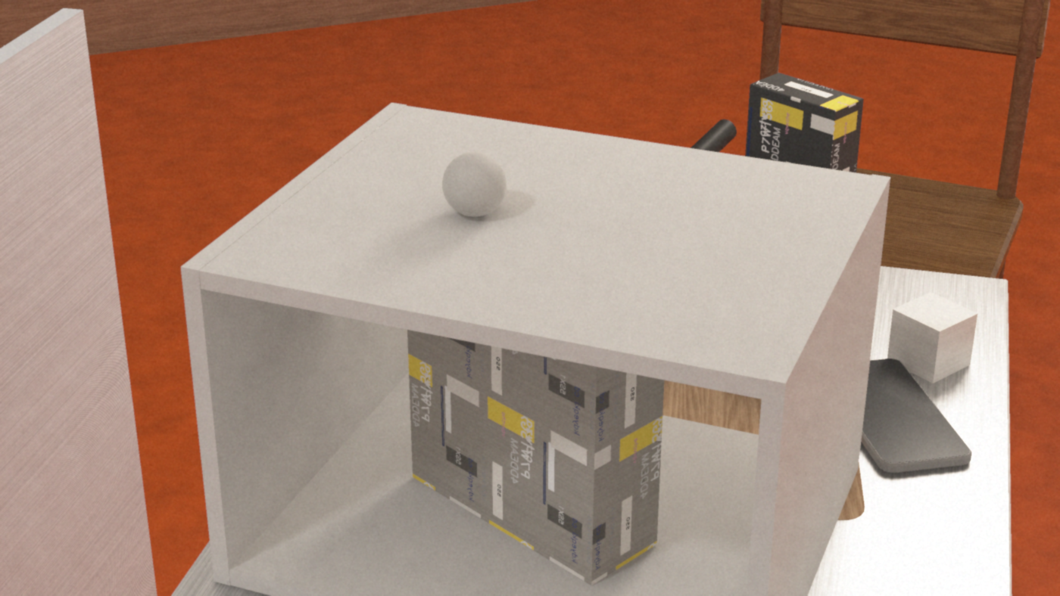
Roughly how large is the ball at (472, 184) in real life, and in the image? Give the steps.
True span ~ 3.9 cm
Endpoints: (442, 184), (506, 184)
Span in pixels = 506 - 442 = 64 px
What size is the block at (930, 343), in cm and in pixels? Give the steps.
True span ~ 7.0 cm
Endpoints: (925, 379), (937, 295)
Span in pixels = sqrt((937 - 925)**2 + (379 - 295)**2) = 85 px
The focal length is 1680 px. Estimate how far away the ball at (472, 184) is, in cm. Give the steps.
Distance = focal length * true span / span in pixels = 1680 * 3.9 / 64 = 102.4 cm
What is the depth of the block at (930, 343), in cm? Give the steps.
Distance = focal length * true span / span in pixels = 1680 * 7.0 / 85 = 138.4 cm
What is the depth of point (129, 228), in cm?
350.9
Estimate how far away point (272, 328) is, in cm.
107.5
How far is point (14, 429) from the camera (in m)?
1.540
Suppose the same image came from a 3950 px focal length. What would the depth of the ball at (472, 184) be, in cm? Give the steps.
Distance = focal length * true span / span in pixels = 3950 * 3.9 / 64 = 240.7 cm
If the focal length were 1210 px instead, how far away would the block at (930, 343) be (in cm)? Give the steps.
Distance = focal length * true span / span in pixels = 1210 * 7.0 / 85 = 99.6 cm
